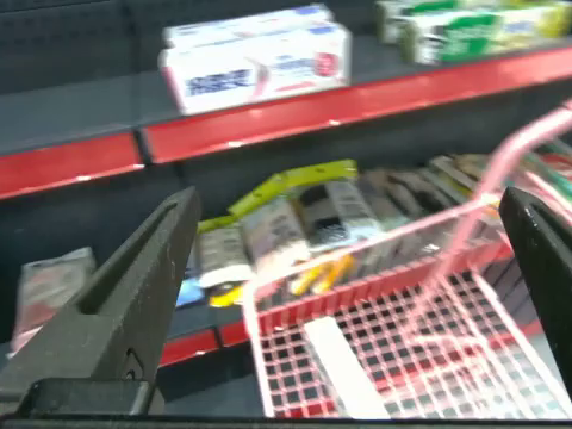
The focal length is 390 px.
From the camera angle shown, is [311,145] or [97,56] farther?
[311,145]

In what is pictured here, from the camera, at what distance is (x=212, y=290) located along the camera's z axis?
28.67 inches

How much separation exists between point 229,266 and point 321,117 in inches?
14.39

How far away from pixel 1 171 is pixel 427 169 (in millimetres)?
754

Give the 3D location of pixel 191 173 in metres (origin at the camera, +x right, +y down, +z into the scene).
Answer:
(-0.187, -0.083, 0.807)

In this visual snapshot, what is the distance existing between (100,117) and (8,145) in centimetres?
8.4

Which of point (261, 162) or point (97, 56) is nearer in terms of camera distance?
point (97, 56)

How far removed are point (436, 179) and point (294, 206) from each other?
0.326 m

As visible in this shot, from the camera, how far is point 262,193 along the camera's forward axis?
81.7 centimetres

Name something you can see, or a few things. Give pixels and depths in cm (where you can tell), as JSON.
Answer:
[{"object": "cart", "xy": [415, 322]}, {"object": "long white box", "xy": [337, 365], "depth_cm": 51.7}]

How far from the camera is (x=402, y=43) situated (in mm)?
486

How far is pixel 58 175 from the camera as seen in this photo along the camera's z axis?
408 mm

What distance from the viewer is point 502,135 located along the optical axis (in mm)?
913

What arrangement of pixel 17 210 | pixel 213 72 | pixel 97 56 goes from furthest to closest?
pixel 17 210 > pixel 97 56 > pixel 213 72

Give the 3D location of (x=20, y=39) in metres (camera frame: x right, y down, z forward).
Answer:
(-0.381, -0.253, 0.596)

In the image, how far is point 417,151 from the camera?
888mm

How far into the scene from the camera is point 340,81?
435 millimetres

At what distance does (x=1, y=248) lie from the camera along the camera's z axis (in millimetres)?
824
